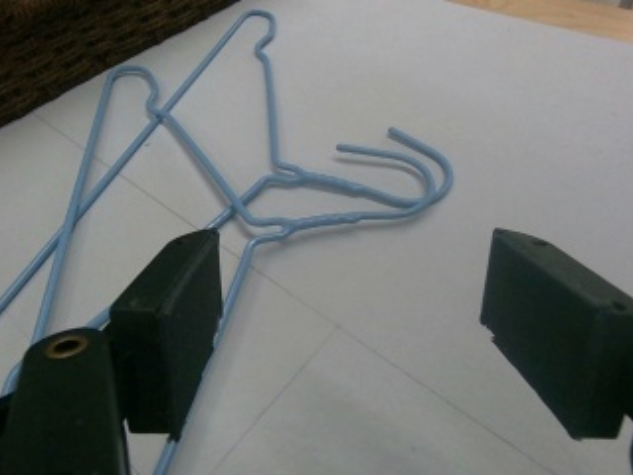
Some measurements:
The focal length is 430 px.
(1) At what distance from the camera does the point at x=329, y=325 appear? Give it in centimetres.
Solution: 18.8 cm
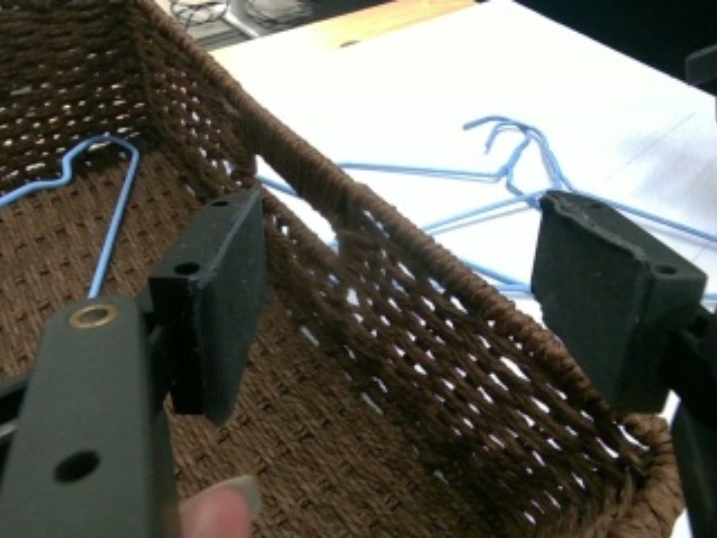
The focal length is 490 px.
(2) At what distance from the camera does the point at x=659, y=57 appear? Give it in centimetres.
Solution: 65.5 cm
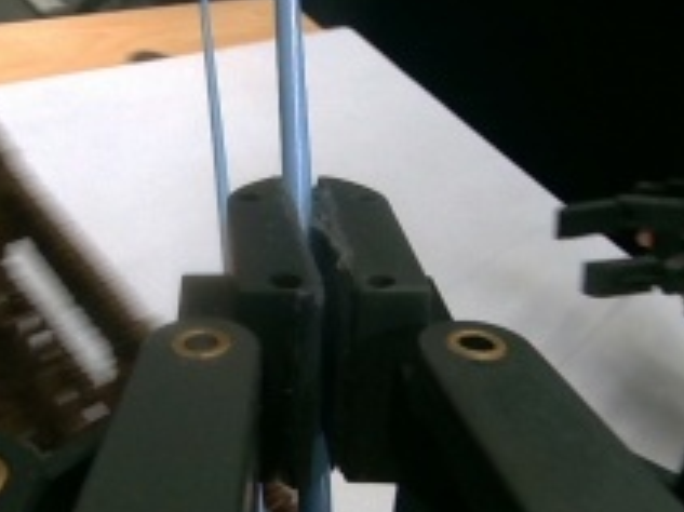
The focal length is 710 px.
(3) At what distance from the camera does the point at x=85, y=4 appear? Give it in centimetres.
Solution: 183.3 cm
